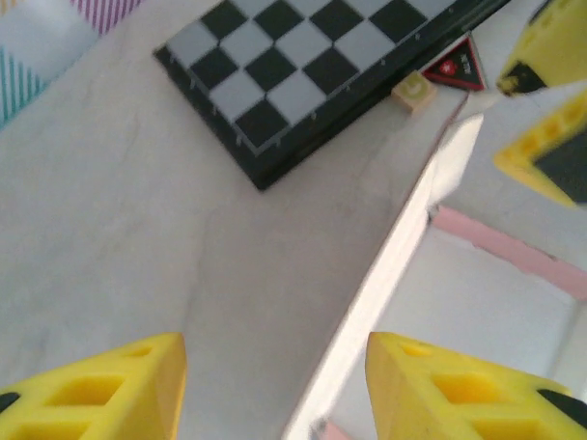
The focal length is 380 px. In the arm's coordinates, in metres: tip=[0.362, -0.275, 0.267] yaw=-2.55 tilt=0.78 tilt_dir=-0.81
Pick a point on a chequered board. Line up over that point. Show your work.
Chequered board: pixel (292, 51)
Going straight down, the gripper lands at: (321, 337)
Gap right in the image ≈ -0.013 m
Gap up in the image ≈ 0.255 m
Image right, in the arm's axes = (cos(yaw), sin(yaw)) = (cos(-2.55), sin(-2.55)) = (-0.830, -0.558)
Image up, in the arm's axes = (-sin(yaw), cos(yaw)) = (0.558, -0.830)
Move = gap right · image right + gap up · image up = -0.013 · (-0.830, -0.558) + 0.255 · (0.558, -0.830) = (0.153, -0.204) m
Goal = tip + move = (0.362, -0.275) + (0.153, -0.204) = (0.515, -0.479) m
Length of the move = √(0.153² + (-0.204)²) = 0.255 m
Already lined up (within 0.02 m)? 0.255 ≥ 0.02, so no
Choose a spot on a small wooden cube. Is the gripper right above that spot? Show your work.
Small wooden cube: pixel (414, 92)
Going straight down, the gripper lands at: (321, 337)
Gap right in the image ≈ 0.099 m
Gap up in the image ≈ 0.217 m
Image right, in the arm's axes = (cos(yaw), sin(yaw)) = (cos(-2.55), sin(-2.55)) = (-0.830, -0.558)
Image up, in the arm's axes = (-sin(yaw), cos(yaw)) = (0.558, -0.830)
Move = gap right · image right + gap up · image up = 0.099 · (-0.830, -0.558) + 0.217 · (0.558, -0.830) = (0.039, -0.235) m
Goal = tip + move = (0.362, -0.275) + (0.039, -0.235) = (0.401, -0.510) m
Length of the move = √(0.039² + (-0.235)²) = 0.238 m
Lined up (within 0.02 m)? 0.238 ≥ 0.02, so no
